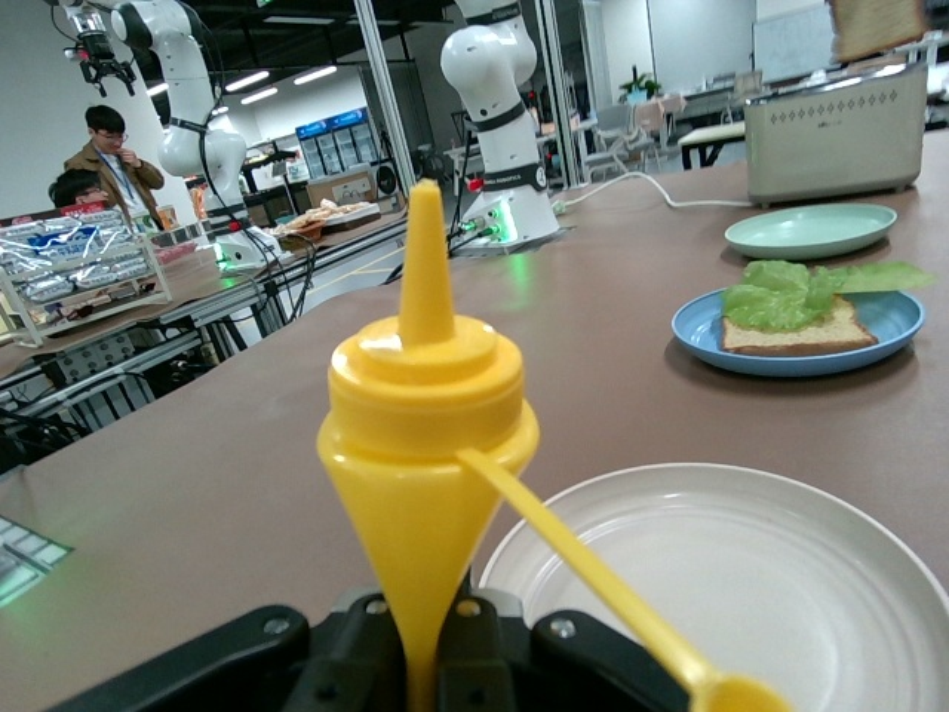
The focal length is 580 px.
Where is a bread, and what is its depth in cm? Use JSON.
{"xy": [838, 333], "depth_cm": 46.6}
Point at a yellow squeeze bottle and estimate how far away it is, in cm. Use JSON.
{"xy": [426, 384], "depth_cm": 9.8}
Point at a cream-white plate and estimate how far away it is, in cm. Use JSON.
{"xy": [789, 586], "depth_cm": 27.2}
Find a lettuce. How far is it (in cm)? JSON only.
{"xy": [779, 297], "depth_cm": 52.6}
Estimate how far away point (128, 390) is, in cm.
136.8
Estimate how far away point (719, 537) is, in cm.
30.9
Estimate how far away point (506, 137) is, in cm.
107.8
